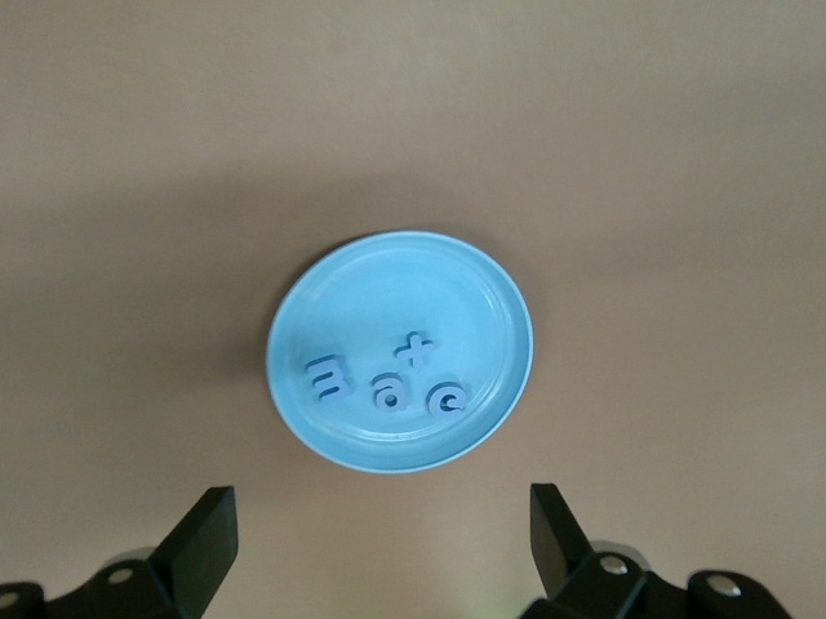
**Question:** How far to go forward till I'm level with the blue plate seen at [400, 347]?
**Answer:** approximately 0.222 metres

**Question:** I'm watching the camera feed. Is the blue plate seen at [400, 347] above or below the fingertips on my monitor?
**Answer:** above

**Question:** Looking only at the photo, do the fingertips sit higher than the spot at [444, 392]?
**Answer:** no

